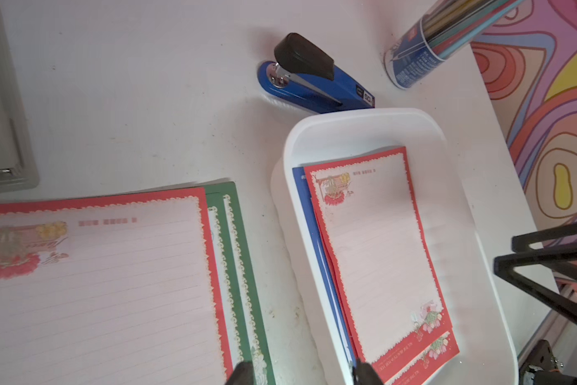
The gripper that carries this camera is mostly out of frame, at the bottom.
> What advance is still needed to bring the fingertips level with the pencil jar located at <478, 0>?
A. 0.345 metres
B. 0.744 metres
C. 3.460 metres
D. 1.605 metres
A.
> vertical offset of the blue stapler located at <304, 77> from the tool axis in the gripper frame?
A. up 0.084 metres
B. down 0.084 metres
A.
> In order to align with the red-bordered sheet located at <364, 199>, should the arm translate left or right?
A. right
B. left
A.
